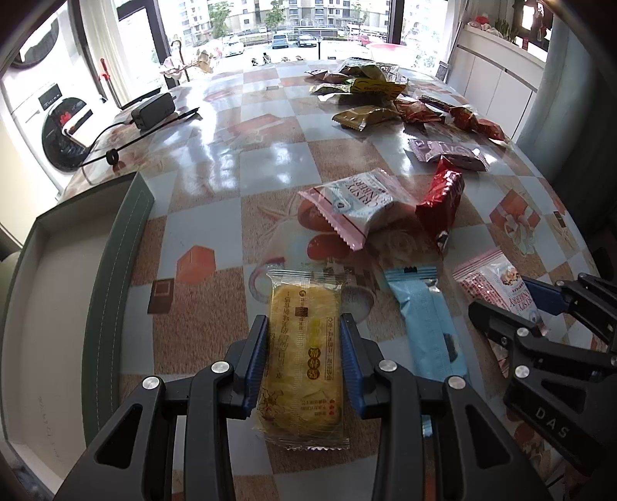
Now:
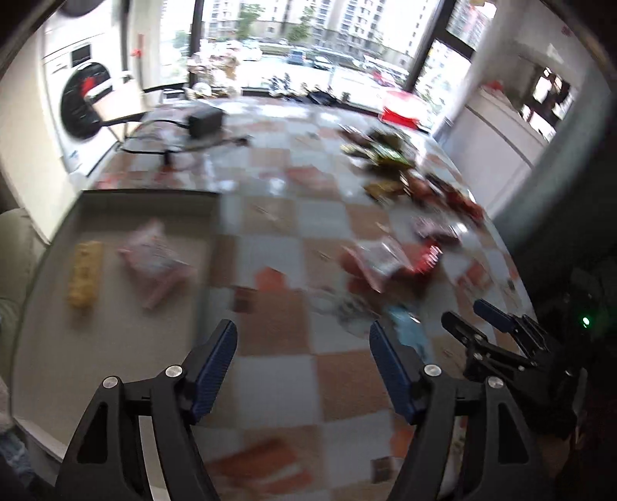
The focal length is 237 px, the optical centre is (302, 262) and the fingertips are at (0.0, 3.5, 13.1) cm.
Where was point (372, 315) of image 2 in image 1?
[356, 293]
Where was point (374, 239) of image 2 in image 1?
[351, 175]
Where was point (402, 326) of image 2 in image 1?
[411, 308]
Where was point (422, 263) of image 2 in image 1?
[433, 195]
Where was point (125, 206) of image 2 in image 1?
[67, 219]
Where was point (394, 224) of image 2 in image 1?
[384, 154]
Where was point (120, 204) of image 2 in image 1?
[63, 219]
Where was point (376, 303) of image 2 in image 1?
[362, 272]
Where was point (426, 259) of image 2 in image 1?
[440, 190]
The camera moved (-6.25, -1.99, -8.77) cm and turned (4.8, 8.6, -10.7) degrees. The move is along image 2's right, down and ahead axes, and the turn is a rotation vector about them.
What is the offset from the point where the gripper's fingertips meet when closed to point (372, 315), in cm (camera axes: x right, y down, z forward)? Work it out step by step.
In image 1: (356, 293)
Lens distortion: small
With the camera's turn undone = (356, 293) rotated by (-4.8, -8.6, 10.7) degrees = (312, 319)
Disparity in x = 312 − 372 = -60 px
Pixels from centre = 312 − 302 = 10 px
Depth = (focal length × move right − pixels from centre × move ahead) / disparity = (237 × (-6.25) − 10 × (-8.77)) / (-60) = (-1481.25 − (-87.7)) / (-60) = -1393.55 / (-60) = 23.2 cm
Right of the camera ≈ 7.2 cm
Down from the camera ≈ 5.4 cm
Offset = (right, down, depth) − fingertips = (7.2, 5.4, 23.2) − (0.0, 3.5, 13.1) = (7.2, 1.9, 10.1) cm
Would the fingertips close on that exact spot? no
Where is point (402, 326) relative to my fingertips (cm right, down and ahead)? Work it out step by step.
In image 1: (411, 308)
Lens distortion: too large to triangulate
Depth ≈ 21.0 cm
Right of the camera ≈ 9.7 cm
Down from the camera ≈ 6.2 cm
Offset = (right, down, depth) − fingertips = (9.7, 6.2, 21.0) − (0.0, 3.5, 13.1) = (9.7, 2.7, 7.9) cm
Would the fingertips close on that exact spot? no
